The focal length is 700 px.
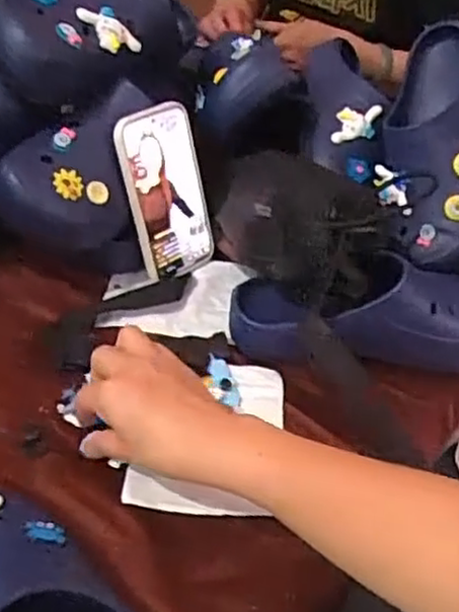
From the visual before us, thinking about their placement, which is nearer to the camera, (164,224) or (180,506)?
(180,506)

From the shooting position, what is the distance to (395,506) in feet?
1.419

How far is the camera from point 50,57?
23.14 inches

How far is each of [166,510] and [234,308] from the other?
7.45 inches

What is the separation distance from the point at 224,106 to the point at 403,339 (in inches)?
11.33

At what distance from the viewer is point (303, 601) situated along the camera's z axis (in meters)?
0.494

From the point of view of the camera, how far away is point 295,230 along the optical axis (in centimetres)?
62.3

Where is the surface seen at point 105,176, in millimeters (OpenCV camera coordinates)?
(-114, -119, 636)

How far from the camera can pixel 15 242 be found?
68.6 cm

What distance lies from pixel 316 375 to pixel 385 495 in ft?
0.631

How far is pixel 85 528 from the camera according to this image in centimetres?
50.4

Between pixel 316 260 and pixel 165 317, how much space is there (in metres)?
0.149

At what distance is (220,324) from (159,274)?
0.259ft

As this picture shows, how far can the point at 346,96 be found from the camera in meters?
0.737

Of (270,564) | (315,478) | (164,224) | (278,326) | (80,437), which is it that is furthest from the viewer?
(164,224)

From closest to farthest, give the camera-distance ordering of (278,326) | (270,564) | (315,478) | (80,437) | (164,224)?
(315,478) → (270,564) → (80,437) → (278,326) → (164,224)

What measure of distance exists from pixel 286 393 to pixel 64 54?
1.161 ft

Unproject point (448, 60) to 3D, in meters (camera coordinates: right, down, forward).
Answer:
(0.229, -0.257, 0.731)

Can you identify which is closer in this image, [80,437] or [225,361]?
[80,437]

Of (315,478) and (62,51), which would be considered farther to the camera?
(62,51)

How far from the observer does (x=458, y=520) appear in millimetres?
425

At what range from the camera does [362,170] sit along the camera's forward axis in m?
0.728

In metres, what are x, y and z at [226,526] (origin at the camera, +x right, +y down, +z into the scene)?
(-0.003, 0.155, 0.507)
